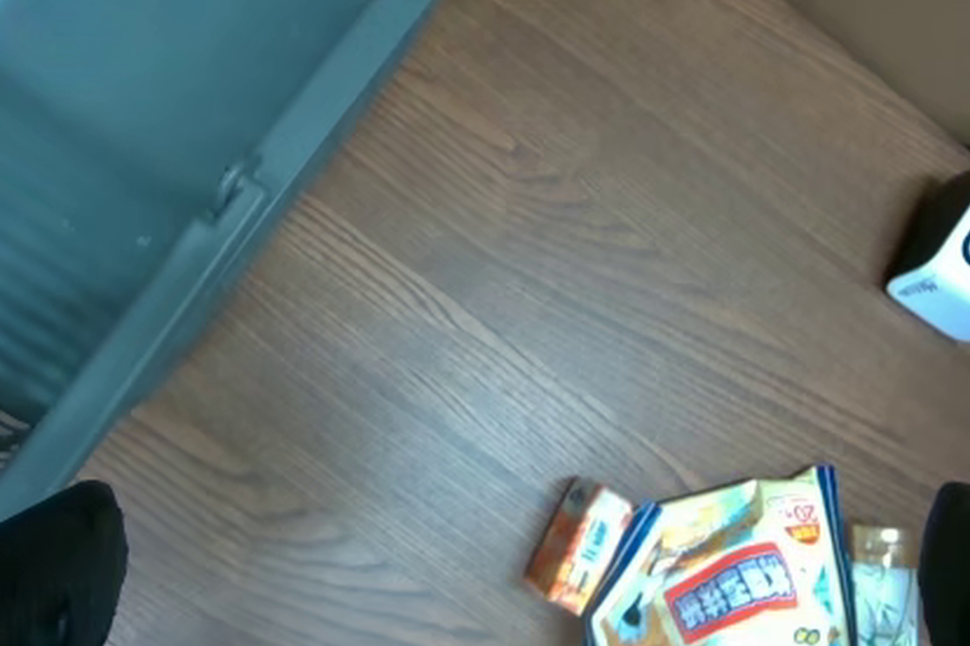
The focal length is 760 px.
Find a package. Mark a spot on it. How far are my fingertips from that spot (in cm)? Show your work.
Where the fingertips would meet: at (503, 526), depth ≈ 9.5 cm
Package: at (586, 527), depth ≈ 47.9 cm
Ahead = object depth − fingertip depth = 47.9 − 9.5 = 38.4 cm
Right of the fingertips ≈ 4.9 cm
Down from the fingertips ≈ 13.7 cm
Total distance = √(ahead² + right² + down²) = √(38.4² + 4.9² + 13.7²) = 41.1 cm
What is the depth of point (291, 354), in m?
0.492
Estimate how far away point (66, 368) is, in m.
0.435
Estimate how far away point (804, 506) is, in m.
0.520
